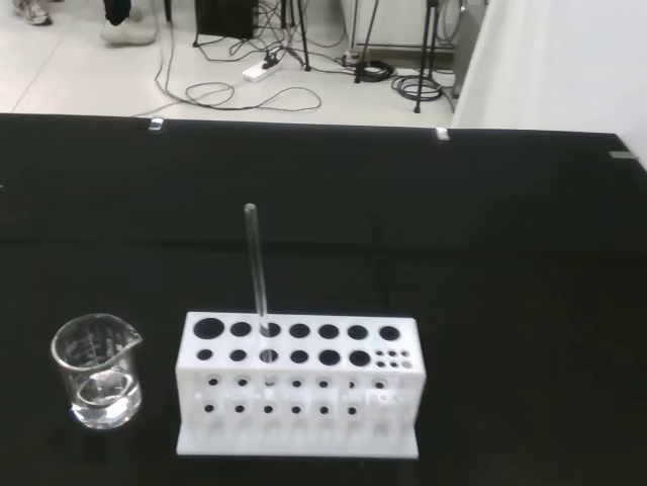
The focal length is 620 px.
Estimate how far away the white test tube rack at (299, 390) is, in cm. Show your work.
True size ~ 22.7 cm
Opposite edges: (176, 365), (425, 369)
Apparent size = sqrt((425 - 176)**2 + (369 - 365)**2) = 249 px
Depth = focal length * true size / apparent size = 620 * 22.7 / 249 = 56.5 cm
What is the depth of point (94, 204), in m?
0.88
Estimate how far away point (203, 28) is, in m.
3.24
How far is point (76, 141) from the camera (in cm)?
99.8
